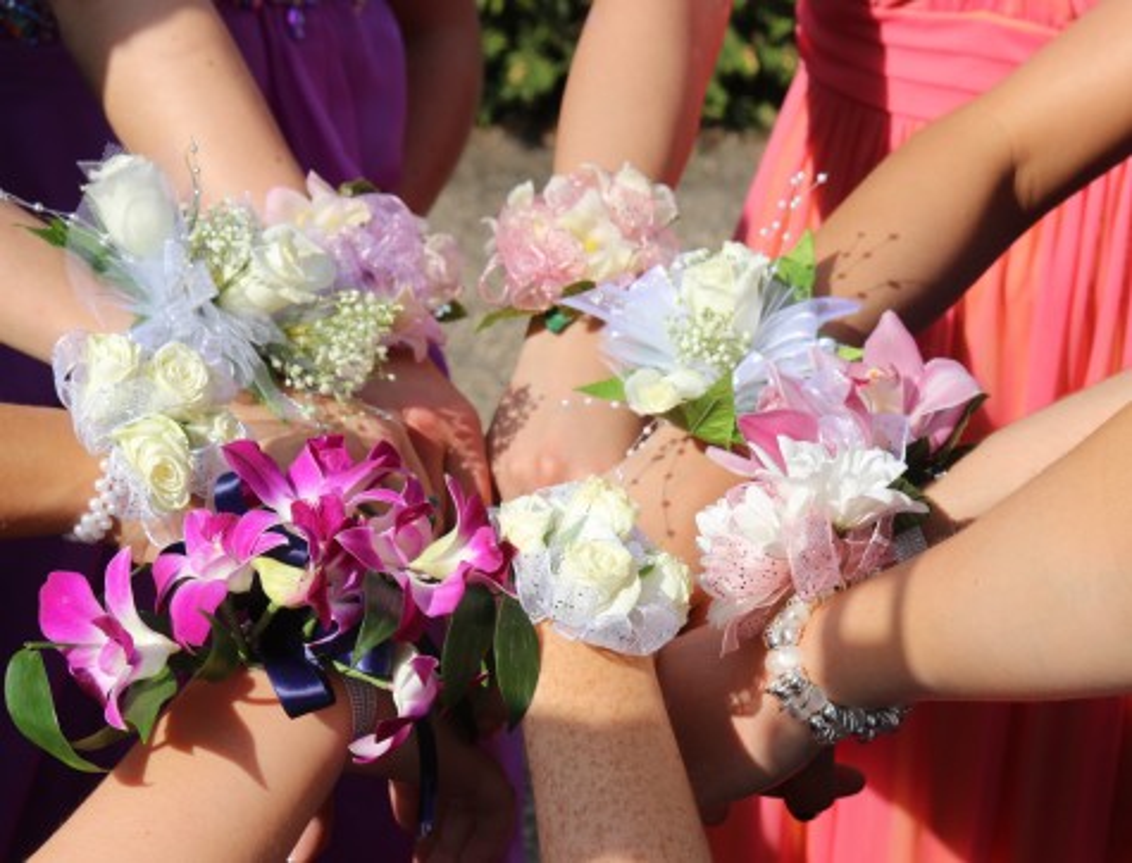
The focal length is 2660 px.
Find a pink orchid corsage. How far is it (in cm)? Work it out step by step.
Pixel: (828, 475)
Opposite edges: (708, 618), (930, 361)
Span in the image = √((930 − 708)² + (618 − 361)²) = 340 px
Real span ≈ 13.1 cm
Depth = focal length × real span ÷ span in the image = 2660 × 13.1 ÷ 340 = 102.5 cm
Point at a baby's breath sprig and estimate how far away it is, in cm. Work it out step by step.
Pixel: (337, 344)
Opposite edges: (282, 377), (399, 306)
Span in the image = √((399 − 282)² + (377 − 306)²) = 137 px
Real span ≈ 5.5 cm
Depth = focal length × real span ÷ span in the image = 2660 × 5.5 ÷ 137 = 106.8 cm
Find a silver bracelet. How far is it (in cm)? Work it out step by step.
Pixel: (813, 694)
Opposite edges: (766, 630), (866, 742)
Span in the image = √((866 − 766)² + (742 − 630)²) = 150 px
Real span ≈ 5.8 cm
Depth = focal length × real span ÷ span in the image = 2660 × 5.8 ÷ 150 = 102.9 cm
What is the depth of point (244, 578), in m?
0.958
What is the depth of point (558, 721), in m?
1.013
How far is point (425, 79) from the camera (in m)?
1.504
